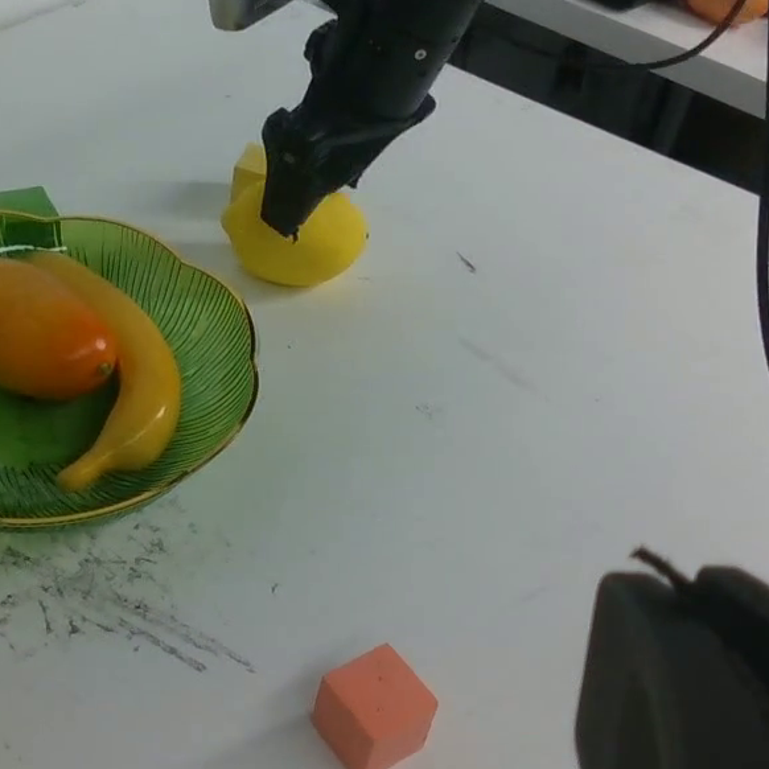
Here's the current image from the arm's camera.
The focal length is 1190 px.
the orange block at (375, 706) physical width ... 47 mm
closer to camera (the banana at (134, 438) vs the orange block at (375, 706)) ... the orange block
